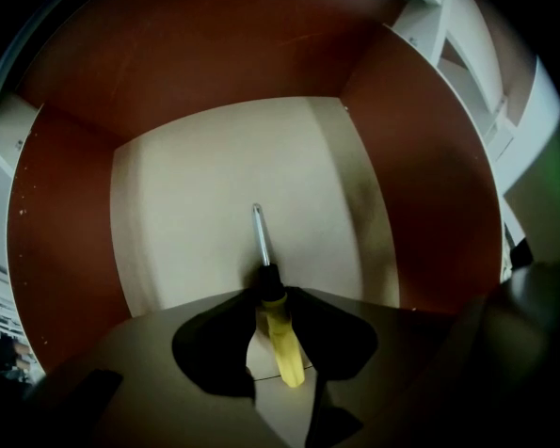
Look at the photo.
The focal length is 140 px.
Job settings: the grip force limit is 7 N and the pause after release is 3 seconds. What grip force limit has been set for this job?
The grip force limit is set to 7 N.
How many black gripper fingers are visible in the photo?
Two fingers
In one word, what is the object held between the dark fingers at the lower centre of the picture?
Screwdriver
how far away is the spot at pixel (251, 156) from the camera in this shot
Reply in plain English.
Around 10.9 cm.
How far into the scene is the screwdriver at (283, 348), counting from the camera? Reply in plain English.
Estimated at 9.8 cm.
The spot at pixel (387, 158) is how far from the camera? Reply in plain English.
10.5 cm or so.
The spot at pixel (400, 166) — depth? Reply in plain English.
The depth is 9.5 cm.
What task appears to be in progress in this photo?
The gripper appears to be moving a tool into or out of a box-like container.
